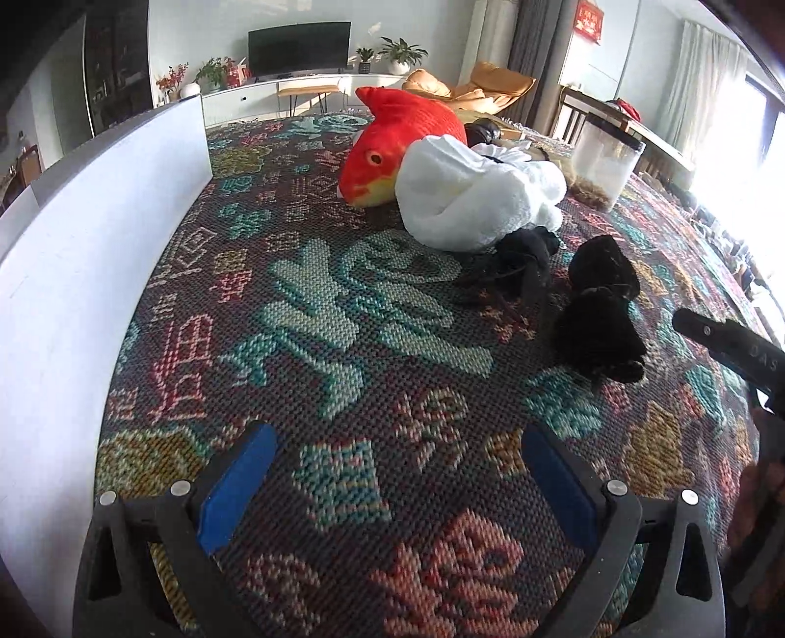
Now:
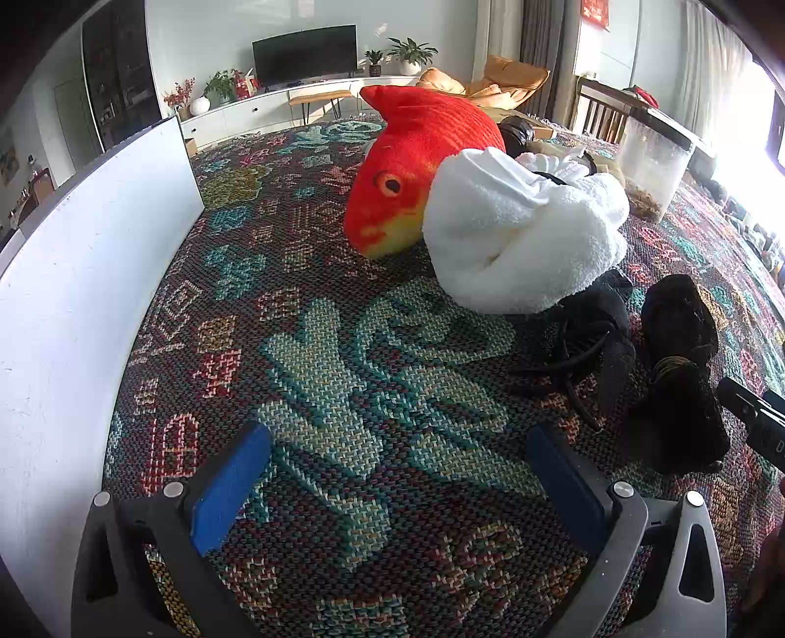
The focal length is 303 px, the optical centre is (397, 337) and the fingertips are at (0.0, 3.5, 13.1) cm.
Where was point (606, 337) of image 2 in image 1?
[527, 265]
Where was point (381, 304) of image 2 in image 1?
[361, 244]
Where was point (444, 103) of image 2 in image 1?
[419, 104]
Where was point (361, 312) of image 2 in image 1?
[346, 248]
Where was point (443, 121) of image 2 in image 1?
[417, 117]
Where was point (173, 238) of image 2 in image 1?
[187, 197]
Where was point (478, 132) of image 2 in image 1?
[443, 126]
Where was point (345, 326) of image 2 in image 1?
[334, 256]
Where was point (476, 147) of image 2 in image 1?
[437, 135]
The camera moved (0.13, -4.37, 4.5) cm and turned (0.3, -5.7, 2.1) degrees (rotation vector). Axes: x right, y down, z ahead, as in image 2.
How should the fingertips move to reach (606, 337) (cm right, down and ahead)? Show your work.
Match in image 1: (527, 265)
Lens distortion: too large to triangulate
Estimated depth ~ 10.3 cm
Right of the camera ~ 8.6 cm
Down from the camera ~ 0.0 cm
From the fingertips = (right, down, depth) - fingertips = (8.6, 0.0, 10.3) - (0.0, 3.5, 13.1) = (8.6, -3.5, -2.8) cm
If I closed now, would that point be between the fingertips? no
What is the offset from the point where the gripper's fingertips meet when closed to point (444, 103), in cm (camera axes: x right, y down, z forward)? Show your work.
Match in image 1: (419, 104)
Lens distortion: too large to triangulate
Estimated depth ~ 14.5 cm
Right of the camera ~ 2.9 cm
Down from the camera ~ -14.6 cm
From the fingertips = (right, down, depth) - fingertips = (2.9, -14.6, 14.5) - (0.0, 3.5, 13.1) = (2.9, -18.1, 1.4) cm
If I closed now, would that point be between the fingertips? no
